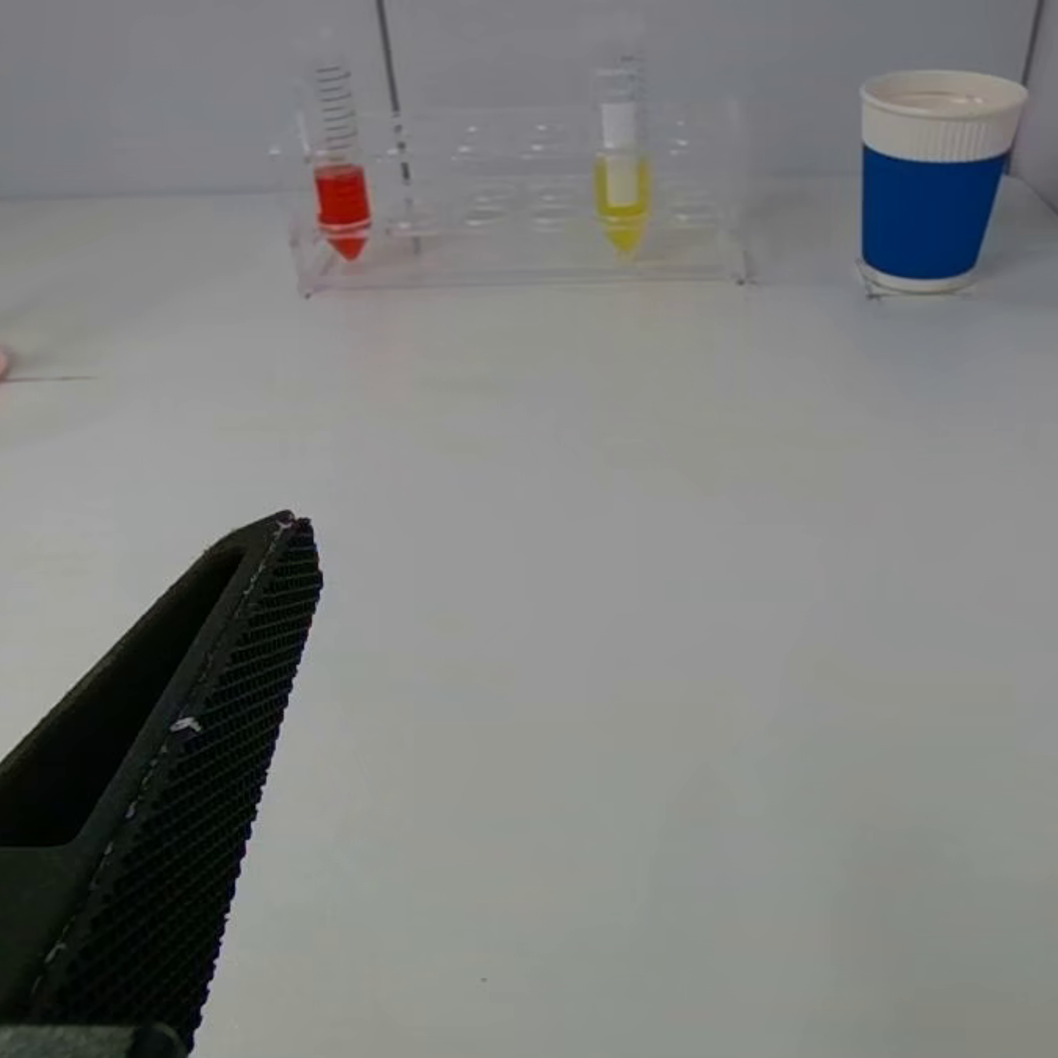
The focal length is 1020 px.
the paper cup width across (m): 0.062
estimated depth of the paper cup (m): 0.460
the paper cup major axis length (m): 0.110
